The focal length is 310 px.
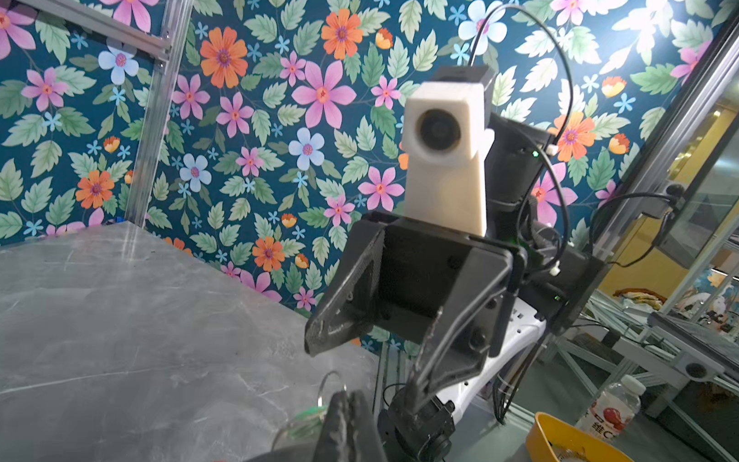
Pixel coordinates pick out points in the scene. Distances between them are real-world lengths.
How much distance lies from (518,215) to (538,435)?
577mm

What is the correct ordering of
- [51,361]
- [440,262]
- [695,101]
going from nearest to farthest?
[440,262]
[51,361]
[695,101]

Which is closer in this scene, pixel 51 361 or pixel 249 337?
pixel 51 361

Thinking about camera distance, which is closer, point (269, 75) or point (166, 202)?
point (269, 75)

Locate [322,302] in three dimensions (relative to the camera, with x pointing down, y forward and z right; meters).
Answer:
(0.033, 0.148, -0.024)

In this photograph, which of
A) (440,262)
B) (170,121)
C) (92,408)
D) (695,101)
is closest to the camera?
(440,262)

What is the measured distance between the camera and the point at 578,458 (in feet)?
2.208

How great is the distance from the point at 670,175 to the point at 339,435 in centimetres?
78.9

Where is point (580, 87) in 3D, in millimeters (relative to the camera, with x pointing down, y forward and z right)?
(-255, 610, 399)

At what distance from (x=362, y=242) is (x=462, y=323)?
0.068 metres

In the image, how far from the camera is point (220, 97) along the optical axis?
705mm

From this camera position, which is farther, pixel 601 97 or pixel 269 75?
pixel 269 75

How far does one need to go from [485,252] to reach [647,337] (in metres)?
0.723

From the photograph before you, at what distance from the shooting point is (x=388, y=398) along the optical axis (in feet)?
1.987

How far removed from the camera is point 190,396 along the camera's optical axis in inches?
16.82

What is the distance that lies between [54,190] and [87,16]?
0.315 meters

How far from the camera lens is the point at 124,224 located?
2.332ft

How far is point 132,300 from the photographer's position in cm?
52.8

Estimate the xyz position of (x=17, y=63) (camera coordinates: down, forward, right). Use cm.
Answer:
(-24.8, 45.0, -55.5)

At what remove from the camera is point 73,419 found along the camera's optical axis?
339mm

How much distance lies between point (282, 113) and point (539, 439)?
0.835 metres

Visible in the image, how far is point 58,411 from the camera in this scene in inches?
13.27

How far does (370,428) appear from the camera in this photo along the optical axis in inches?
3.05
